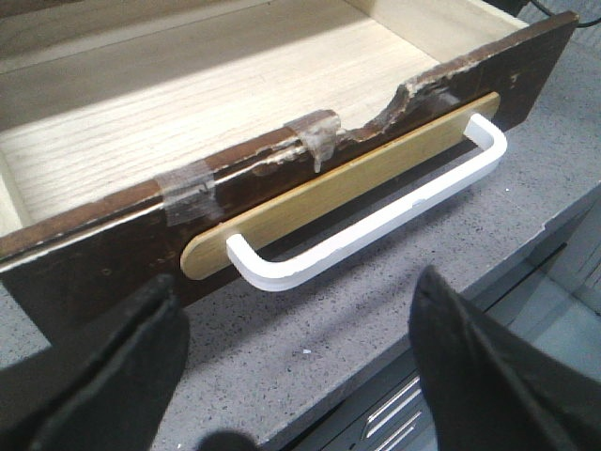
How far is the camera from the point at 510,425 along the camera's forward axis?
0.238ft

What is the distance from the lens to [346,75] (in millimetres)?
341

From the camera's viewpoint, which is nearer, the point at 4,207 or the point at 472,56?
the point at 4,207

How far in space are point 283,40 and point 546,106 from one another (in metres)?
0.31

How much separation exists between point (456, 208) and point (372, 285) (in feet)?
0.37

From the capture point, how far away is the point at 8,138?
286 mm

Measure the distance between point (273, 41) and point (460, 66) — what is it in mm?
189

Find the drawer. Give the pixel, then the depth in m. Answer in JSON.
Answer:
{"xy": [103, 253], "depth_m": 0.161}

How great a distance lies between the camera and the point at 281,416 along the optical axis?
0.947 feet

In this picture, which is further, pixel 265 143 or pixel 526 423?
pixel 265 143

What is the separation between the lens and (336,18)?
0.40 m

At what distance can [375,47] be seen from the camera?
1.199 ft

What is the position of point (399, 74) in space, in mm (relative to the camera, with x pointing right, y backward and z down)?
(72, -338, -95)

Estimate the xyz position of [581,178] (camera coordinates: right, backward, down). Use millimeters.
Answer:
(260, -431, -25)

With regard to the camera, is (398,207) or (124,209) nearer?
(124,209)

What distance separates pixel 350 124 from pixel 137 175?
134 mm

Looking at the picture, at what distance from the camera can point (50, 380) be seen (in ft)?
0.22

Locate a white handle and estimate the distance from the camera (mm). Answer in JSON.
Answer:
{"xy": [376, 221], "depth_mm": 205}

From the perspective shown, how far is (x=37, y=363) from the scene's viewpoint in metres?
0.07
